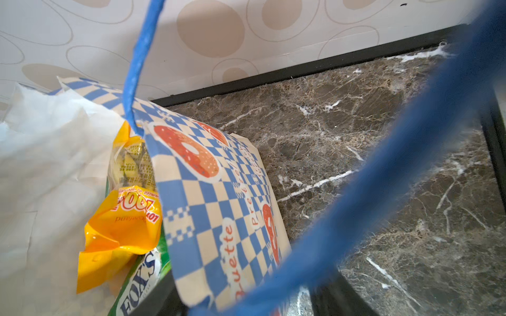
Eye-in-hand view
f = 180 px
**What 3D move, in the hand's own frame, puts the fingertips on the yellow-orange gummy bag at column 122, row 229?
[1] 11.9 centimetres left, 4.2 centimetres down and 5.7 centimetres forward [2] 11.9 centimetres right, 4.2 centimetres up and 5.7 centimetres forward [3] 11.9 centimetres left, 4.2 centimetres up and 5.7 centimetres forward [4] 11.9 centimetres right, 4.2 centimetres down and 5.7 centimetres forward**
[1]

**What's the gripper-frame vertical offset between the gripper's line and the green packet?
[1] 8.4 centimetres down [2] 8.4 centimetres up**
[1]

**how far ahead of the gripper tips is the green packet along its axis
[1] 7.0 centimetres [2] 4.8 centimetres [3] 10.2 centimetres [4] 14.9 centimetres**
[2]

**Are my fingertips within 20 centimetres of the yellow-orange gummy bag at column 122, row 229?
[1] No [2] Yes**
[2]

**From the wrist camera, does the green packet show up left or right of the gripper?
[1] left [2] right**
[1]

